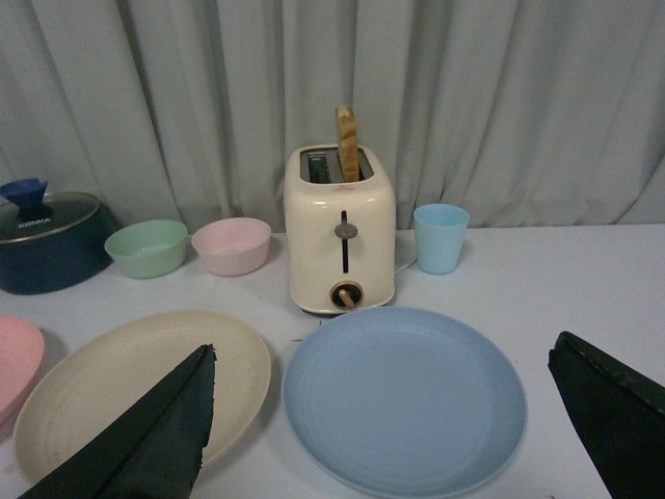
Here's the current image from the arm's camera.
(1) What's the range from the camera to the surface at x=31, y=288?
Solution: 57.3 cm.
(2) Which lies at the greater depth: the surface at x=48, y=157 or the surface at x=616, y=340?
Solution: The surface at x=48, y=157.
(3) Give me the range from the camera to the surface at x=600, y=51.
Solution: 54.5 cm.
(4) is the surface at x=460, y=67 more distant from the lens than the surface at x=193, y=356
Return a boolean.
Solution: True
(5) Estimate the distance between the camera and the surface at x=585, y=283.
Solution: 58.0 cm.
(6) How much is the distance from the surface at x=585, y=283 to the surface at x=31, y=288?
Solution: 77.8 cm.
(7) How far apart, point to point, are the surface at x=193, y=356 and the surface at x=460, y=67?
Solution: 55.6 cm.
